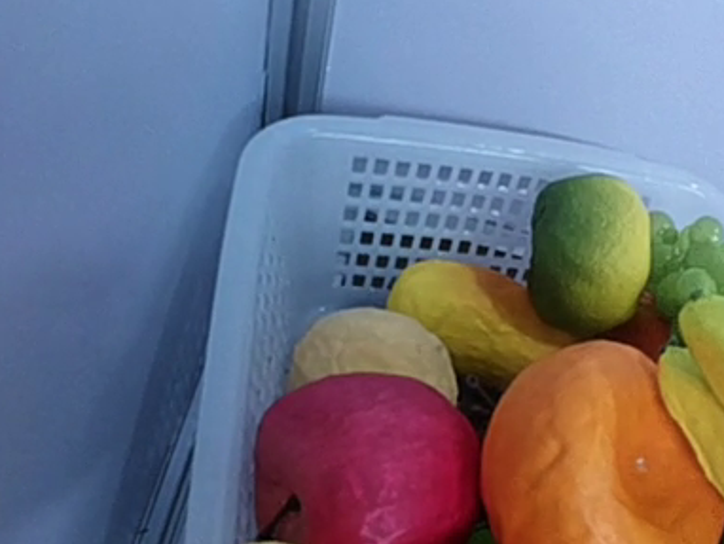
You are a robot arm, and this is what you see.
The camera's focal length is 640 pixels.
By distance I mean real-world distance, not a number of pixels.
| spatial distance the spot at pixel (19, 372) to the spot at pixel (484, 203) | 23.9 centimeters. |
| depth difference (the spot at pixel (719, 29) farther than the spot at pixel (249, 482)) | 9.8 centimeters. |
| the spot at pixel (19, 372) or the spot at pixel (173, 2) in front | The spot at pixel (19, 372). |
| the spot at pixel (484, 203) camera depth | 31.7 centimeters. |
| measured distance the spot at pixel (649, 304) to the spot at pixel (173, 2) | 22.5 centimeters. |
